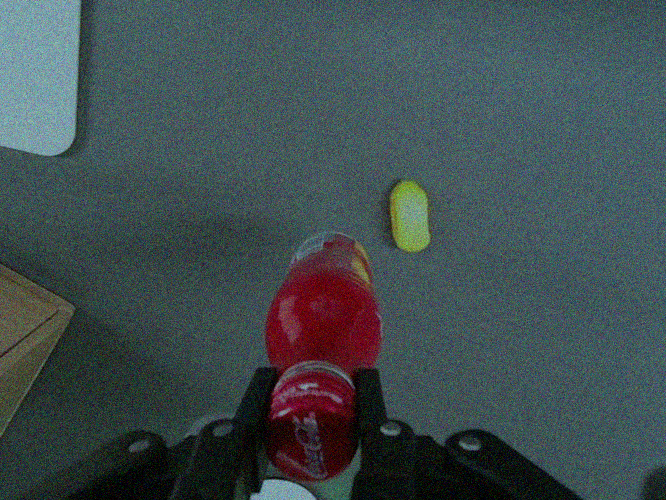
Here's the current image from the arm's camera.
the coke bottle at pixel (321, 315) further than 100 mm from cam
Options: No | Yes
Yes
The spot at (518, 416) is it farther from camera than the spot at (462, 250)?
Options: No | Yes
Yes
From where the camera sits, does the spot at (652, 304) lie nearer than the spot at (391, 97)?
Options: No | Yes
No
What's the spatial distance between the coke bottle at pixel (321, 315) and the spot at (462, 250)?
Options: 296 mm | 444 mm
444 mm
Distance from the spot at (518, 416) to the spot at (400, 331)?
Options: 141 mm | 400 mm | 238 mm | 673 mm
238 mm
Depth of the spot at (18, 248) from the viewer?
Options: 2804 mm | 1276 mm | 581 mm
581 mm
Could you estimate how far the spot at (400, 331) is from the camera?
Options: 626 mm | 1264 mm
626 mm
